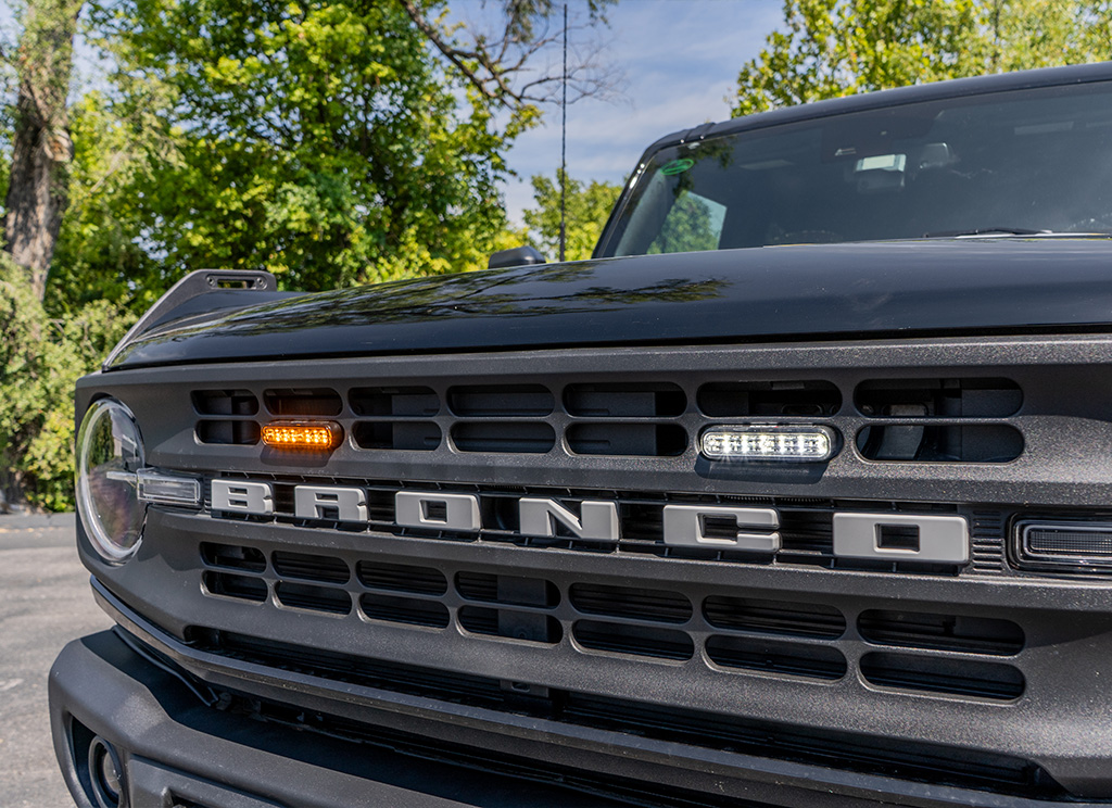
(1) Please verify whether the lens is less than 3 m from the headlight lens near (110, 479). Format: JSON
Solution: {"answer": true}
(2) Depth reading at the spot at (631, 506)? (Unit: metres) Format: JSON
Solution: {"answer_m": 1.17}
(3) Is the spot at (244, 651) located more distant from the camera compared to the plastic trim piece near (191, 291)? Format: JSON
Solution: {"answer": false}
